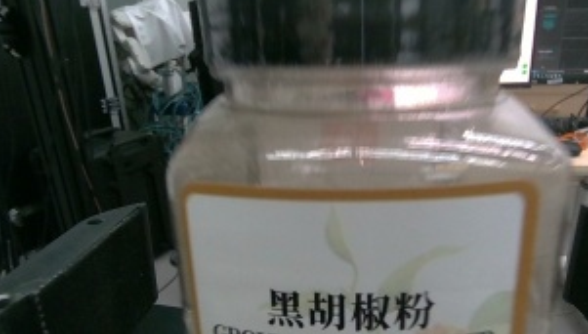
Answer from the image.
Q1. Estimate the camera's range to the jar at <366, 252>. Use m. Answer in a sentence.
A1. Looking through the camera, the jar at <366, 252> is about 0.064 m away.

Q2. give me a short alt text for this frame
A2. Close-up of a labelled seasoning jar in a cluttered workspace

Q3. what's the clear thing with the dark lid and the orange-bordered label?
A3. a jar of black pepper powder

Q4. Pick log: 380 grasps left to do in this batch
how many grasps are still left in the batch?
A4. There are 380 grasps left.

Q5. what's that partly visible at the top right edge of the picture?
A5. It looks like part of a lit computer screen.

